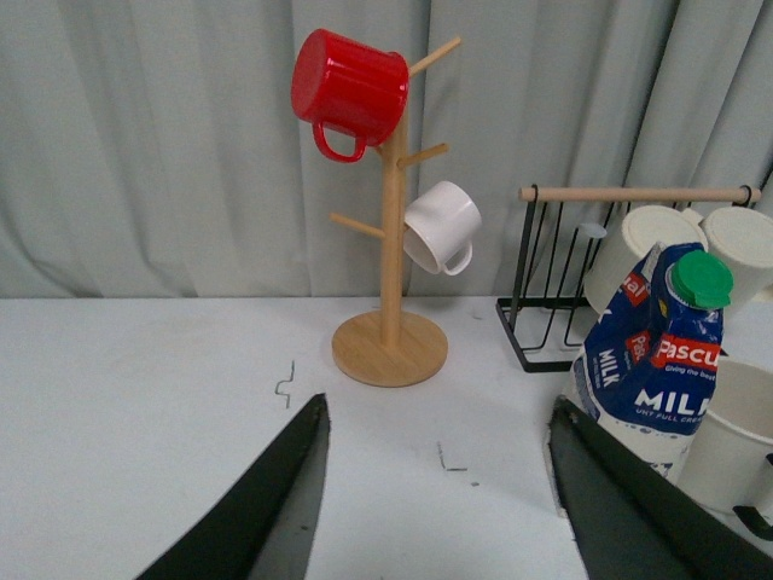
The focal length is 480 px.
if the hand moves 7 centimeters straight ahead, does it still fall short of the cup @ (737, 440)
yes
How far are the gripper fingertips from the milk @ (658, 369), in centimeters?
approximately 21.7 centimeters
How far across, left or right, is the cup @ (737, 440) from the jaws, in centimeters?
right 22.9 centimeters
